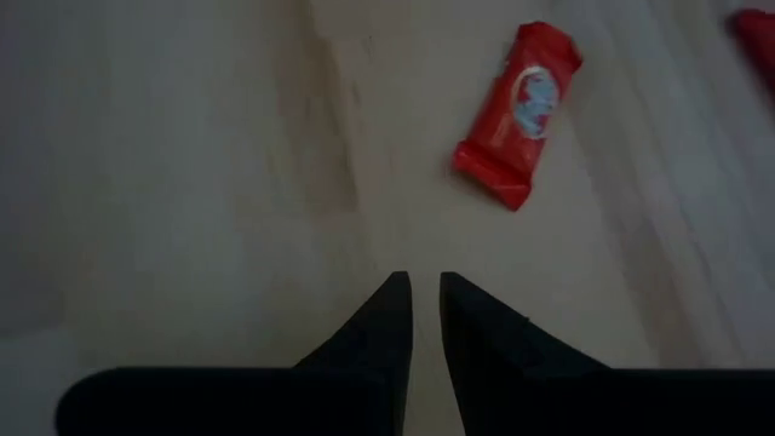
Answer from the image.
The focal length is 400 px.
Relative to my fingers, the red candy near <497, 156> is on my right.
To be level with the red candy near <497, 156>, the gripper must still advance 6.2 cm.
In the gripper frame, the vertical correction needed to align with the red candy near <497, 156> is 2.4 cm up.
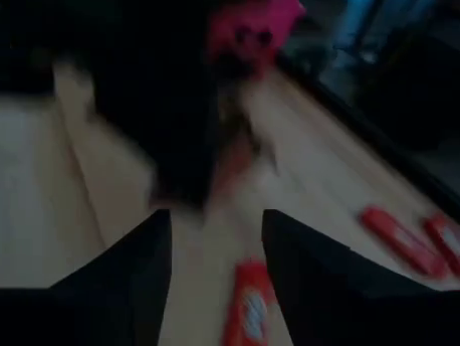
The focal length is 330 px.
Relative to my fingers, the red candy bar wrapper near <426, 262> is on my right.
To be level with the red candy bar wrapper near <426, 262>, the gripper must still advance 16.5 cm.
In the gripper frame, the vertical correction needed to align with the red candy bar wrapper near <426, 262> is 14.0 cm down.
